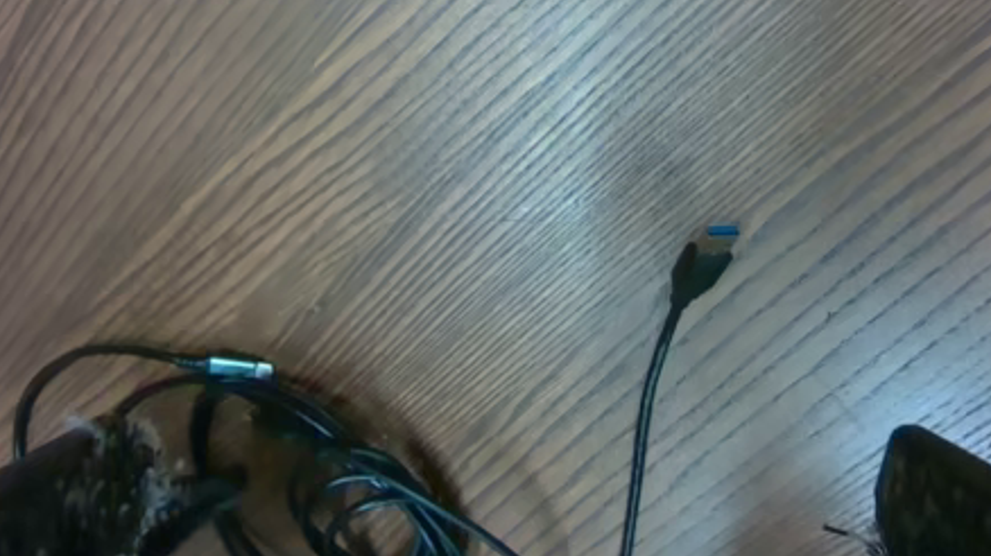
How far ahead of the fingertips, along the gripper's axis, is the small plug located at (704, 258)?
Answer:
17.6 centimetres
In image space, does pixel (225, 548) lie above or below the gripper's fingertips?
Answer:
below
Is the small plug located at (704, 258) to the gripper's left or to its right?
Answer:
right
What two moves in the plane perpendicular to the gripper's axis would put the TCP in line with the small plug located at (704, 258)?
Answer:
right 6.8 centimetres / down 7.1 centimetres
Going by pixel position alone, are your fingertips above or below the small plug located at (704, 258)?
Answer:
below
